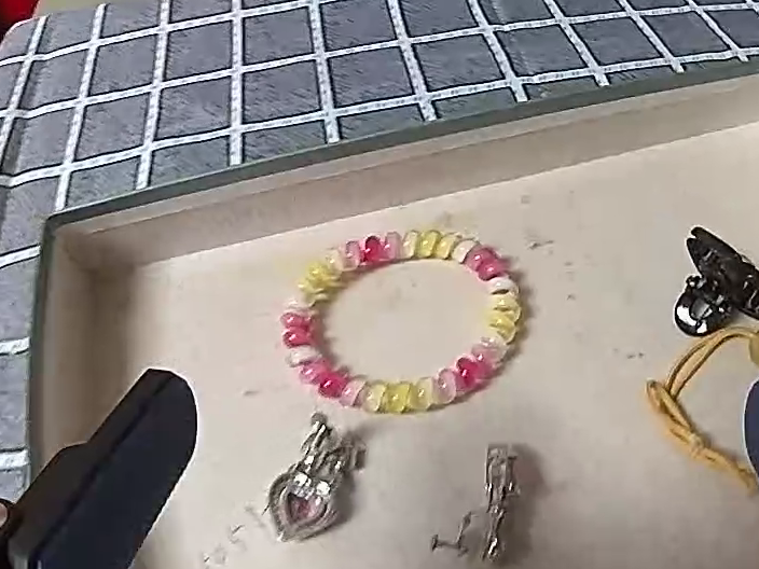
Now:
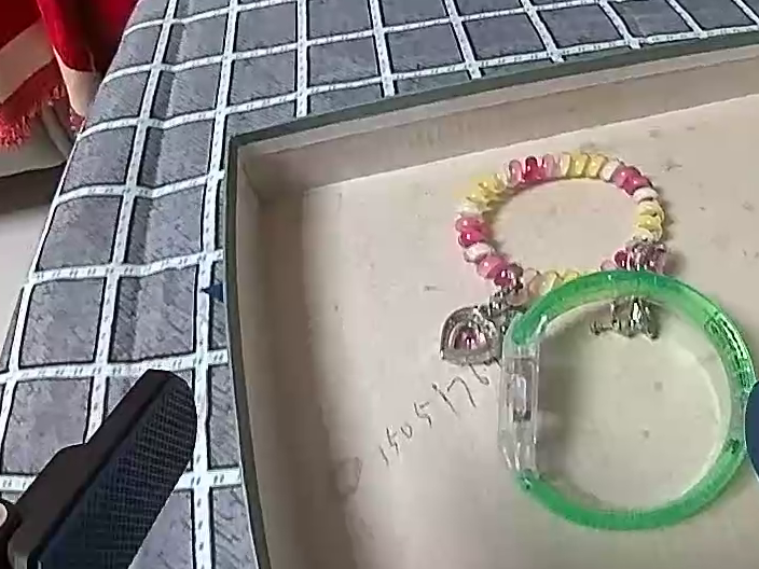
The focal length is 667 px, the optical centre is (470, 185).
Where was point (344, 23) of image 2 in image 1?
[203, 61]
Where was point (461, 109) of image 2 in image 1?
[298, 180]
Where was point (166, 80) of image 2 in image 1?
[19, 128]
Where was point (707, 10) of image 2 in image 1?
[608, 40]
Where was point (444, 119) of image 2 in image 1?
[280, 191]
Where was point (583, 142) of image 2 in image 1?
[440, 213]
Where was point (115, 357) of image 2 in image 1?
out of view
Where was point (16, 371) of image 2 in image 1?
out of view
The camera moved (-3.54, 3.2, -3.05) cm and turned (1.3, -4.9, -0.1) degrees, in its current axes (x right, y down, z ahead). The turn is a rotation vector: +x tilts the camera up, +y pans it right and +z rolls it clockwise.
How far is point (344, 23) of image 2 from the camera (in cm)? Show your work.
Match in image 1: (203, 61)
Lens distortion: too large to triangulate
Estimated depth ≈ 33.7 cm
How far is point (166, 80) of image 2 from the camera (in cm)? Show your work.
Match in image 1: (19, 128)
Lens distortion: too large to triangulate
Estimated depth ≈ 30.9 cm
